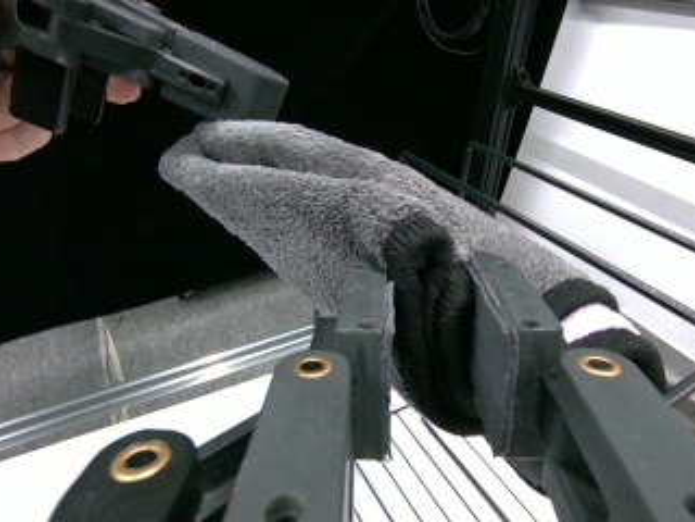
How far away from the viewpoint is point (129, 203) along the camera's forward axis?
1223mm

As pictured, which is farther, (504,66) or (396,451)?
(504,66)

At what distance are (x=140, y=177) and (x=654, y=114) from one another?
1317 mm

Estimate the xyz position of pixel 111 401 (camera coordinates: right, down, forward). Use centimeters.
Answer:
(-61.0, 36.5, 127.6)

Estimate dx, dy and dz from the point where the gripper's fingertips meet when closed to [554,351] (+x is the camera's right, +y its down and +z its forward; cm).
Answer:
(1.4, 0.6, -3.9)

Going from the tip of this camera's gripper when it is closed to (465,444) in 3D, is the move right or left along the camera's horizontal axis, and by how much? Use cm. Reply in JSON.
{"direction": "right", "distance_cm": 8.6}

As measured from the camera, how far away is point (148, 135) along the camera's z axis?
115.0 centimetres

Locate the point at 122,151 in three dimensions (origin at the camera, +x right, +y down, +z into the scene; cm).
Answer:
(-52.2, -25.7, 114.5)

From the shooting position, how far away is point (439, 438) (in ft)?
1.35

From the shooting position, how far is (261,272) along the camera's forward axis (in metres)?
1.75

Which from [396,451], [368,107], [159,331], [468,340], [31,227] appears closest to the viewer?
[468,340]

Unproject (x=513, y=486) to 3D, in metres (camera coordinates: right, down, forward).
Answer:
(0.137, 0.185, 0.375)

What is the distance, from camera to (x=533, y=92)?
1.19m

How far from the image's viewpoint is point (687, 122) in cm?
109.1

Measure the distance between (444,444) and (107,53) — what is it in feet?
1.23

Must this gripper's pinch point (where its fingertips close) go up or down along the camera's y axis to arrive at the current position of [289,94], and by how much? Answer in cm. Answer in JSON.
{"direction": "up", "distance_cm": 43.6}

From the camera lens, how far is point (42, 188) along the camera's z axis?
3.672 ft

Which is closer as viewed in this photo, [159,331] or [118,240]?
[118,240]

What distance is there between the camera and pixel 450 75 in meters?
1.39

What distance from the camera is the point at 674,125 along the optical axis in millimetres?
1119

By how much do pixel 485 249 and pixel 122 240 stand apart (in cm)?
132.1

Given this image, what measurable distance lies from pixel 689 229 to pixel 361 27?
1.00m

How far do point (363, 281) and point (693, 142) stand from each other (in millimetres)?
1031

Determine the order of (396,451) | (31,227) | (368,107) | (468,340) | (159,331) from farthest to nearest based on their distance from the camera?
(159,331) → (368,107) → (31,227) → (396,451) → (468,340)

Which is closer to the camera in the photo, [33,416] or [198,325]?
[33,416]

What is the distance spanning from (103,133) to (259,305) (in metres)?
0.71

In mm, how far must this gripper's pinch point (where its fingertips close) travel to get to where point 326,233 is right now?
31
